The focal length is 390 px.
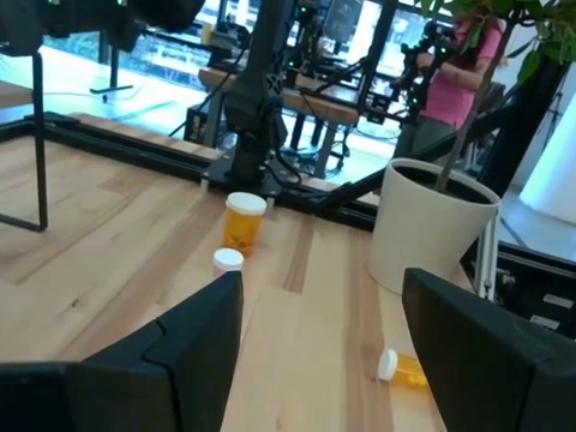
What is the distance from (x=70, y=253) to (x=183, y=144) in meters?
0.415

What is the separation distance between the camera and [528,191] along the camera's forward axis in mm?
3829

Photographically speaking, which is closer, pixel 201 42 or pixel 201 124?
pixel 201 124

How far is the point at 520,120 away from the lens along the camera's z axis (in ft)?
1.723

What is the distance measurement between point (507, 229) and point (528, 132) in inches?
121.56

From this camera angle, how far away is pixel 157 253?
42.7cm

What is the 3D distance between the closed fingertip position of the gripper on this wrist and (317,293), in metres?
0.332

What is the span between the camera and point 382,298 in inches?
17.96

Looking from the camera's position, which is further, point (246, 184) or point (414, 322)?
point (246, 184)

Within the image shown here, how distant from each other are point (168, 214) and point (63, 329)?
0.228 metres

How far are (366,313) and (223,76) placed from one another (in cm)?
170.6

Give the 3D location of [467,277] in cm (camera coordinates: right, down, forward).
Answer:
(25.9, 8.9, 55.9)

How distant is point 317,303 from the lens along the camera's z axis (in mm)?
417

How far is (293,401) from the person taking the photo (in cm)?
29.7

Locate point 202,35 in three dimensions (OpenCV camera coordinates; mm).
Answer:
(-797, -1673, 3598)

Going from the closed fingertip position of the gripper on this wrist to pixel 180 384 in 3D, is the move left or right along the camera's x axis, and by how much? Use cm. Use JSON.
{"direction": "left", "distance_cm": 2.7}

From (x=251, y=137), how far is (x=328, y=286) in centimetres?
26.6

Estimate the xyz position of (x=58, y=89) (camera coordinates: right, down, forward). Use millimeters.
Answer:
(-2074, -1141, 3479)

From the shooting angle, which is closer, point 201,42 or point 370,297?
point 370,297

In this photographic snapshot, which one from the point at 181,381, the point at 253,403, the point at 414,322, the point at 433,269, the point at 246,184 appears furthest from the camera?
the point at 246,184

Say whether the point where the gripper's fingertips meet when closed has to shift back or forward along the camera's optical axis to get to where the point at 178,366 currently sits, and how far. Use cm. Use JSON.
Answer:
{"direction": "back", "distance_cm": 4.8}

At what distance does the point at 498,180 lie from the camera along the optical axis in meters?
0.567

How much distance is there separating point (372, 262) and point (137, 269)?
0.913 ft

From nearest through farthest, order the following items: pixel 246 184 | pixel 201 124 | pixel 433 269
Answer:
pixel 433 269
pixel 246 184
pixel 201 124

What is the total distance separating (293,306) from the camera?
1.316 feet

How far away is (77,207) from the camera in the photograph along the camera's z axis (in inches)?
18.63

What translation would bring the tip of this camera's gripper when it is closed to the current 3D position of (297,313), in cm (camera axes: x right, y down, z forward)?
(-0.1, 7.9, 28.3)
